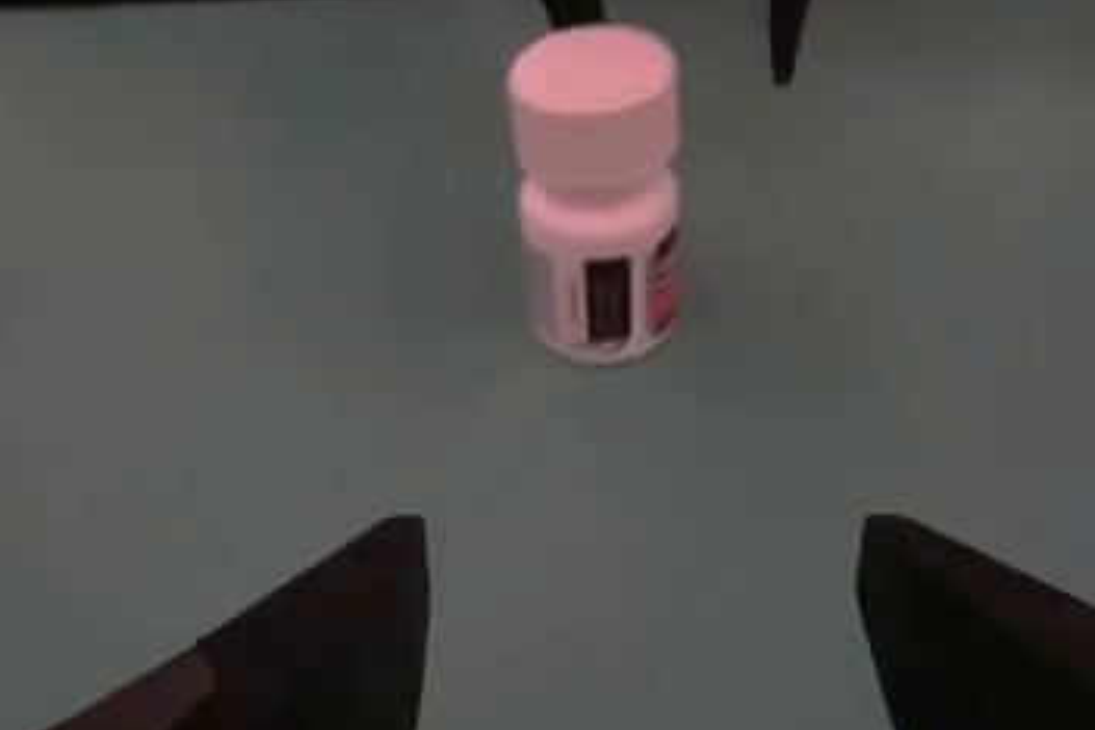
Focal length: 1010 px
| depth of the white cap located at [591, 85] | 7.7 inches |
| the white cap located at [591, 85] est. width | 1.3 inches |
